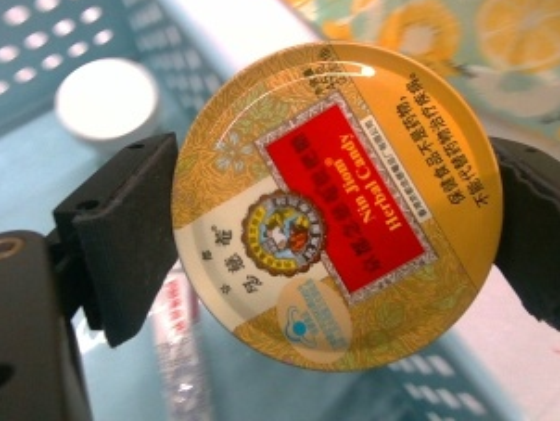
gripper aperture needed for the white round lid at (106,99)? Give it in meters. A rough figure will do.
approx. 0.04 m

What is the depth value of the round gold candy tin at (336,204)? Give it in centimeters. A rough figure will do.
approx. 8 cm

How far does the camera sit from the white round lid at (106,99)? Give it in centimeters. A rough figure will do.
approx. 17 cm

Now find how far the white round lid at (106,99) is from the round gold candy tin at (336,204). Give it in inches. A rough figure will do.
approx. 5 in

